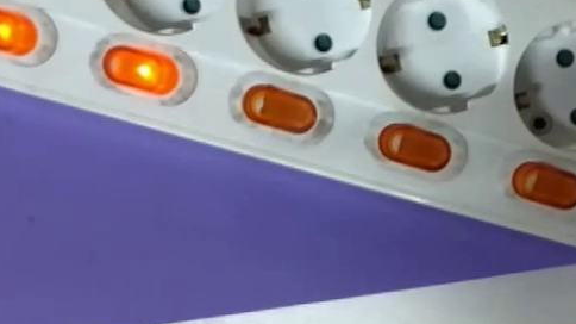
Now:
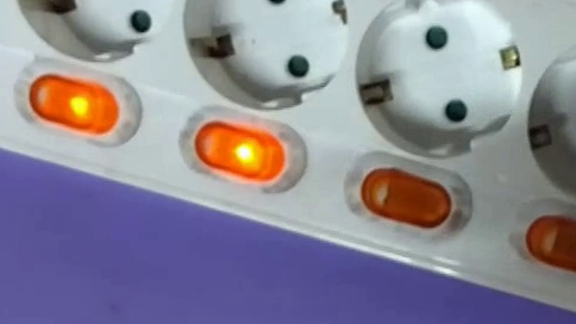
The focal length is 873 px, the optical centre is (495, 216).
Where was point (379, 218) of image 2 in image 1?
[257, 126]
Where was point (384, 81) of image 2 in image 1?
[264, 17]
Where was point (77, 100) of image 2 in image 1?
[2, 27]
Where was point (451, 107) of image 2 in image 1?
[319, 40]
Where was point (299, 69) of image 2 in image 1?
[192, 7]
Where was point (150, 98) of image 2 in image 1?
[65, 25]
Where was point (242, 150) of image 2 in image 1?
[142, 69]
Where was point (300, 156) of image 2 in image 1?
[192, 74]
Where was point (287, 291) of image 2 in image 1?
[185, 203]
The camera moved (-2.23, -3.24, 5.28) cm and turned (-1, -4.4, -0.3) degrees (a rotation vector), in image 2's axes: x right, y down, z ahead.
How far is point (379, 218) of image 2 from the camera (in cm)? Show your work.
Same point in image 1: (257, 126)
Lens distortion: small
Without the rotation = (257, 126) rotated by (1, 4.4, 0.3) degrees = (328, 111)
Shift in y = 111 − 218 = -107 px
Pixels from centre = 111 − 216 = -105 px
Depth = (focal length × move down − pixels from centre × move ahead) / shift = (873 × (-3.24) − (-105) × 5.28) / (-107) = (-2828.52 − (-554.4)) / (-107) = -2274.12 / (-107) = 21.3 cm
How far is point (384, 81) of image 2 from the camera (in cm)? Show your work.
Same point in image 1: (264, 17)
Lens distortion: small
Without the rotation = (264, 17) rotated by (1, 4.4, 0.3) degrees = (335, 3)
Shift in y = 3 − 81 = -78 px
Pixels from centre = 3 − 216 = -213 px
Depth = (focal length × move down − pixels from centre × move ahead) / shift = (873 × (-3.24) − (-213) × 5.28) / (-78) = (-2828.52 − (-1124.64)) / (-78) = -1703.88 / (-78) = 21.8 cm
